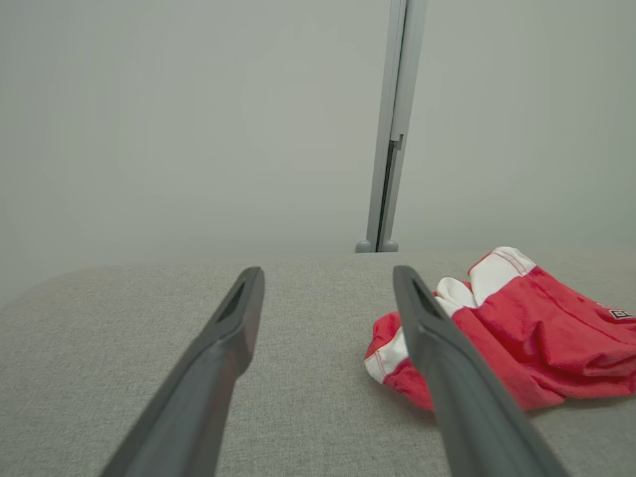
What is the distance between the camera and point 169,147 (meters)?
Point 169,147 sits 0.707 meters from the camera.
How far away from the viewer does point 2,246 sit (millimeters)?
In camera coordinates, point 2,246 has a depth of 748 millimeters.
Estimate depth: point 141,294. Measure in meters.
Looking through the camera, point 141,294 is about 0.393 meters away.
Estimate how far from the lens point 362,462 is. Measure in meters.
From the lens, point 362,462 is about 0.206 meters away.
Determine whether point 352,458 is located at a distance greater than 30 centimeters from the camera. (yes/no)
No.
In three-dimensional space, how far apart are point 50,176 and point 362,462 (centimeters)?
The distance separating point 50,176 and point 362,462 is roughly 81.7 centimeters.
